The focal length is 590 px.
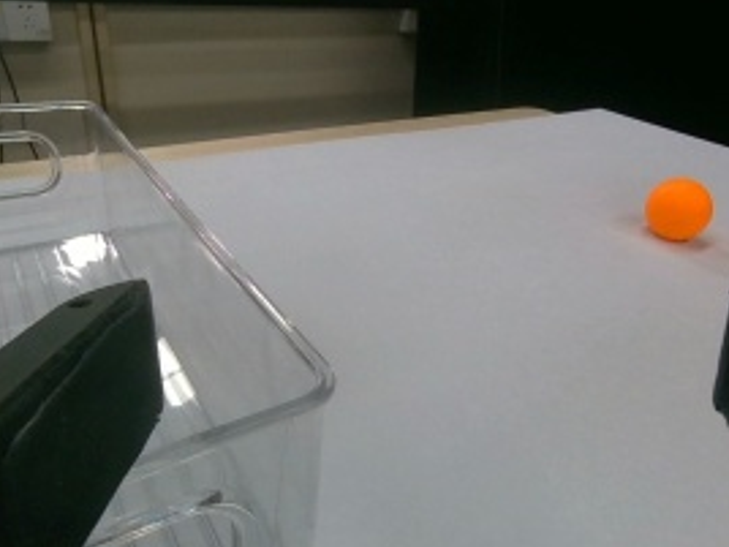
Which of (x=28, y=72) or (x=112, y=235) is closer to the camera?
(x=112, y=235)

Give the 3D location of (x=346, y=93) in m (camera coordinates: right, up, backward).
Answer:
(-0.053, 0.544, -1.781)

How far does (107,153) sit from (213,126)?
1405 millimetres

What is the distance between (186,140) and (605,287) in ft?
4.749

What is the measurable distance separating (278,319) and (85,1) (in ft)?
4.674

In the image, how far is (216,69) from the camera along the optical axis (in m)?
1.547

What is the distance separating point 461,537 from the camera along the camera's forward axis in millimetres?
179

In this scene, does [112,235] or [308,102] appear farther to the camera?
[308,102]

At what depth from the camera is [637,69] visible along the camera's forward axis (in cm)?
107.7

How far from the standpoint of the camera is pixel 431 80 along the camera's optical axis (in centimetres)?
153.3

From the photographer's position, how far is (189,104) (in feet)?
5.087

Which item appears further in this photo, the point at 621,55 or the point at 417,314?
the point at 621,55

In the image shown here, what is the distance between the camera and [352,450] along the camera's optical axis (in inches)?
8.15

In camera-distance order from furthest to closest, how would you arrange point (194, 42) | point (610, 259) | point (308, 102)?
1. point (308, 102)
2. point (194, 42)
3. point (610, 259)

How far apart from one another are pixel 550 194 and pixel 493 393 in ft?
0.791

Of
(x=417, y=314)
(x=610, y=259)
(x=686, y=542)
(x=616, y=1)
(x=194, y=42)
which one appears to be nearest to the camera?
(x=686, y=542)

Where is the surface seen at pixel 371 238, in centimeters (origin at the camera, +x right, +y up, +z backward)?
(0.4, 2.1, -35.2)

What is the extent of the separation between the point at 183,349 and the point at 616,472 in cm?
16.4

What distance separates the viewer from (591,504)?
19.3cm

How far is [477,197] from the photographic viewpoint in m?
0.422

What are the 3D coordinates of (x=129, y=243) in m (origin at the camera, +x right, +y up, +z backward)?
(-0.110, 0.014, -0.277)

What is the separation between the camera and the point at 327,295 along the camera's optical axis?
0.295 meters
